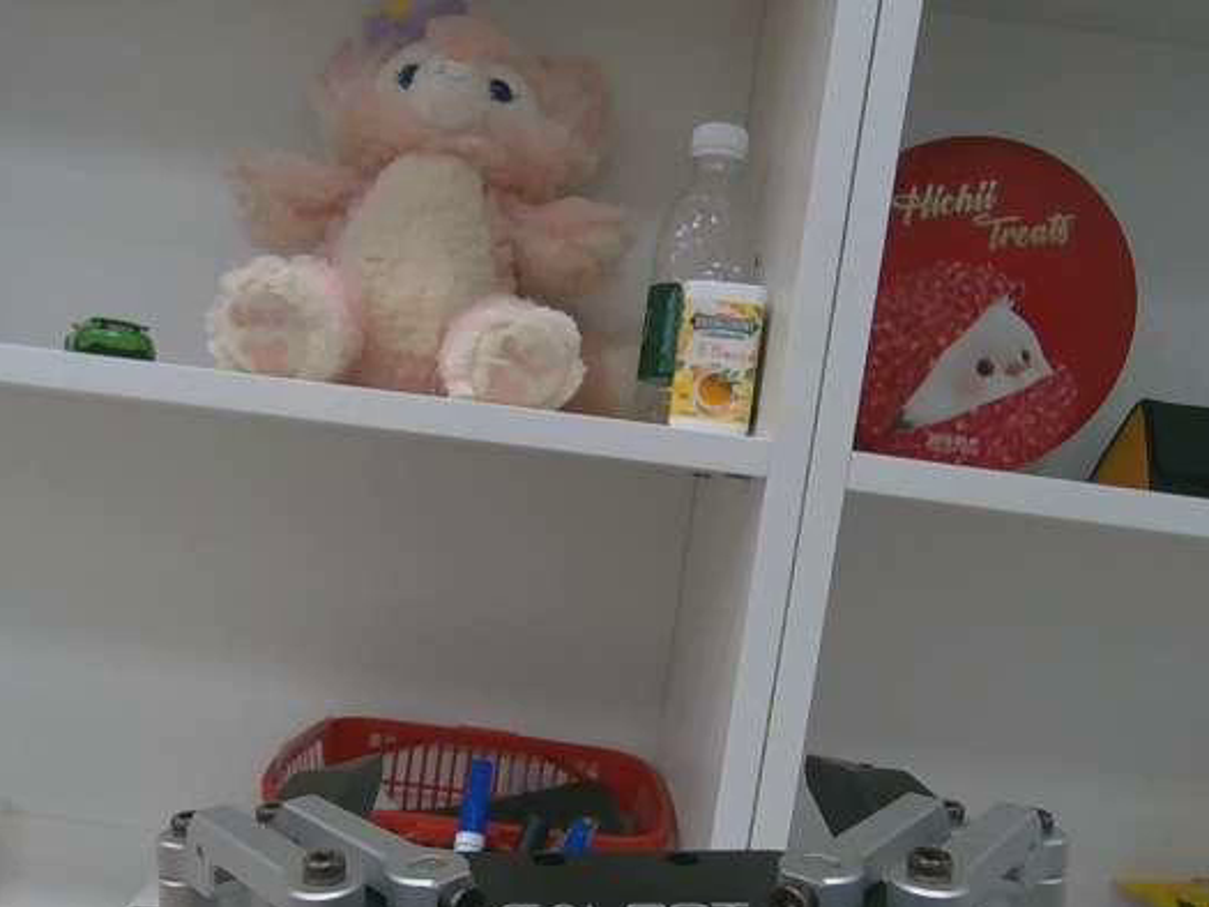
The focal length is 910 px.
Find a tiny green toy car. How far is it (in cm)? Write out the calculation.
Pixel: (109, 339)
Edges: (68, 332), (152, 342)
Size in the image = √((152 - 68)² + (342 - 332)²) = 85 px
Actual size ≈ 4.4 cm
Distance = focal length × actual size / size in the image = 910 × 4.4 / 85 = 47.1 cm
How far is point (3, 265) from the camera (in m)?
0.665
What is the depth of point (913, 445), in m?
0.589
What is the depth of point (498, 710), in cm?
69.7
